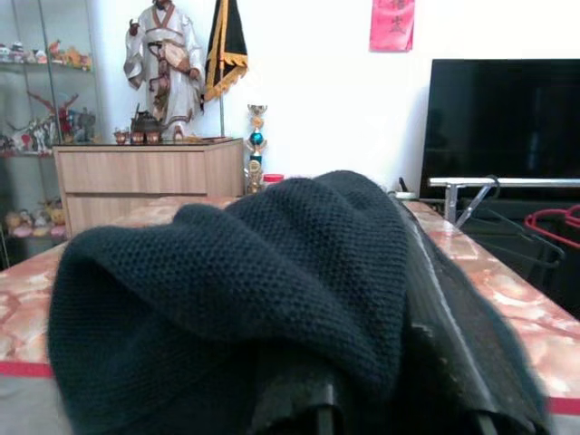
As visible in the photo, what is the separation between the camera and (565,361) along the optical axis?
353 mm

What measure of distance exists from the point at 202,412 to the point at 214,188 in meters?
1.262

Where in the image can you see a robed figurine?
(168, 63)

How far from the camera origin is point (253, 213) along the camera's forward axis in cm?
6.5

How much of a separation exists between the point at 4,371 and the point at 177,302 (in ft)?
1.336

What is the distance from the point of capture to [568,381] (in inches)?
12.82

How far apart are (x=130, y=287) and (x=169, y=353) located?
16mm

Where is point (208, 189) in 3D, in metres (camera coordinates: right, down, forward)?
(-0.275, -0.070, 1.243)

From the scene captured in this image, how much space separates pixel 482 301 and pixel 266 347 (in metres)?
0.048

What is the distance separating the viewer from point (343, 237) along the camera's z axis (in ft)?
0.199

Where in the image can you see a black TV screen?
(502, 118)

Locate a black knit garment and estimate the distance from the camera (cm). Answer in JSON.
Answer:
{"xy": [244, 272], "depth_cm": 5.7}

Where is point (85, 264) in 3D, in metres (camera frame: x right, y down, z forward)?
(-0.039, 0.010, 0.069)

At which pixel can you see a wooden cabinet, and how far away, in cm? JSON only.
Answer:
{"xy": [146, 180], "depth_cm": 120.8}

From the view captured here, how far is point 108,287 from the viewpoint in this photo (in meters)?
0.072

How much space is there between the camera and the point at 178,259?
0.193 ft

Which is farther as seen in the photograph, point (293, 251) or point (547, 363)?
point (547, 363)

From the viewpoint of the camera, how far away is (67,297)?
0.073m

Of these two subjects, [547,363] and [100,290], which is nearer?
[100,290]

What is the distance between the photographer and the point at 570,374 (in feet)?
1.095

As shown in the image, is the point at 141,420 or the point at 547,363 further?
the point at 547,363
